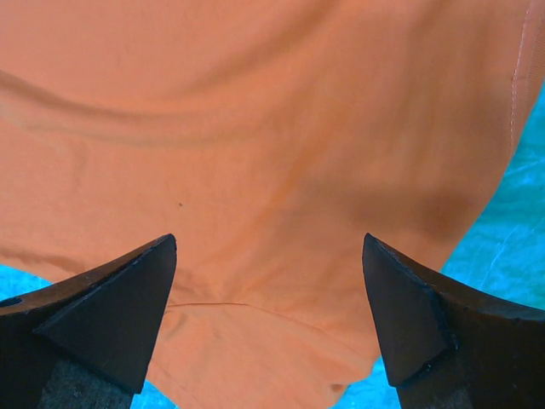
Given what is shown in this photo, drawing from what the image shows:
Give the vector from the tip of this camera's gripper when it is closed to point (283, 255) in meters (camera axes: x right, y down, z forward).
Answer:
(0.008, 0.018, 0.086)

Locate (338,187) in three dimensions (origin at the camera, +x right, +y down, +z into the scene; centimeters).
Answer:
(3.8, -1.0, 21.4)

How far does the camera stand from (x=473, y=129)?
19.1 cm

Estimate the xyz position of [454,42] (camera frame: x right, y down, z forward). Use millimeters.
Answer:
(95, -87, 180)

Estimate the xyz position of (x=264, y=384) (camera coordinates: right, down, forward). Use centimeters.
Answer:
(-1.2, 14.8, 27.1)

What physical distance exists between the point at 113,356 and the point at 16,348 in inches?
1.50

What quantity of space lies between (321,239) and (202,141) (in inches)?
4.03

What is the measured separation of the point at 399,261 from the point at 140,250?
0.302ft

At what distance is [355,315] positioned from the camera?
0.239m

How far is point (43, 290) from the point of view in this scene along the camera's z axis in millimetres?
87

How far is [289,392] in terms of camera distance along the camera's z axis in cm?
26.9

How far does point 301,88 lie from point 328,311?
6.07 inches

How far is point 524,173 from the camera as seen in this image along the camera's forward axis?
0.192m

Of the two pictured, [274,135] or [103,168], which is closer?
[274,135]

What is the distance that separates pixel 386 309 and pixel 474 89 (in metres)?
0.142

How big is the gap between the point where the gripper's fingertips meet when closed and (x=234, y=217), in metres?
0.088

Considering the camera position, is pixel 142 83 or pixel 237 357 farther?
pixel 237 357

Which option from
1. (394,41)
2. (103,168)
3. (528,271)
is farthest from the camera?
(103,168)

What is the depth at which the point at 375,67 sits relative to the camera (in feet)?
0.625

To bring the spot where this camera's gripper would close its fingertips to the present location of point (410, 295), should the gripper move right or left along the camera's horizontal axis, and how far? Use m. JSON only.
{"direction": "right", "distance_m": 0.042}

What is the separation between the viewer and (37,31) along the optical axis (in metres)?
0.220

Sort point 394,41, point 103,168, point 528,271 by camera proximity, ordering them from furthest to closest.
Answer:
point 103,168 → point 528,271 → point 394,41

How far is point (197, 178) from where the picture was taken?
0.230 meters

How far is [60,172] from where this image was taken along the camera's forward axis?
0.811 ft

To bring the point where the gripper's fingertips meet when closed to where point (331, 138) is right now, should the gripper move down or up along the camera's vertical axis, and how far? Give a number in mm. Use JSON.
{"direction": "up", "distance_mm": 58}

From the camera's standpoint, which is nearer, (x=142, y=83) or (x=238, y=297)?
(x=142, y=83)

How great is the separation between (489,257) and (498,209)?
0.032 m
